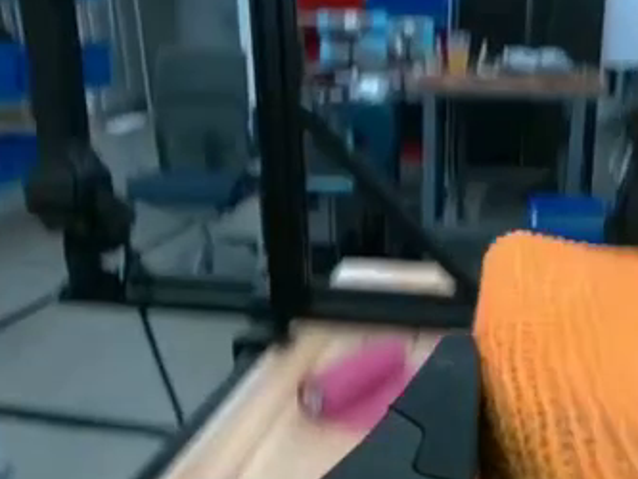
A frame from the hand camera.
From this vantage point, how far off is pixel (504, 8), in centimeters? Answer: 368.2 centimeters
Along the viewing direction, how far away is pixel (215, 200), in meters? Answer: 2.776 meters
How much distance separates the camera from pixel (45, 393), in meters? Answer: 2.177 meters
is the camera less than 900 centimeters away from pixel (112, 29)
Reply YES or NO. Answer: YES
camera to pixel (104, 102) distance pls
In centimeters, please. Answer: 393.1 centimeters
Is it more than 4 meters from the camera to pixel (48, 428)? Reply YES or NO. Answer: NO
